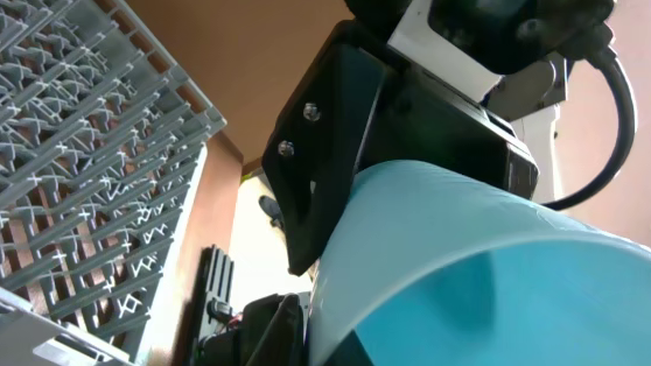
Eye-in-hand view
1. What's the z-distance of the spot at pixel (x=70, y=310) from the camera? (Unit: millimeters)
About 381 mm.
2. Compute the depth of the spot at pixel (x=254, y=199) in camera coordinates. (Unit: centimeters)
About 263.1 cm.
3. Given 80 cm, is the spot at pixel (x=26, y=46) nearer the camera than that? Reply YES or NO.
YES.
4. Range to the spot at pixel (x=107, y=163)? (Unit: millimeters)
About 451 mm.
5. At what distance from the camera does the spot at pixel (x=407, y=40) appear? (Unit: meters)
About 0.147 m.
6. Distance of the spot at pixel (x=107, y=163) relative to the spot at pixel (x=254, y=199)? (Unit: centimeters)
About 219.7 cm.
